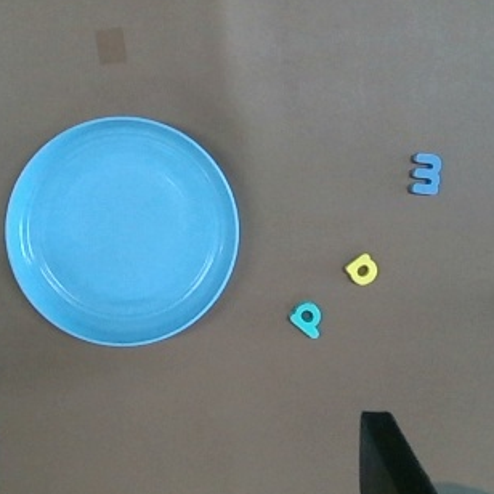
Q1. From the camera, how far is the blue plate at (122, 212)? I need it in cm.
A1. ~54.8cm.

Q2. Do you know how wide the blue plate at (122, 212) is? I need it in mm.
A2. ~198mm.

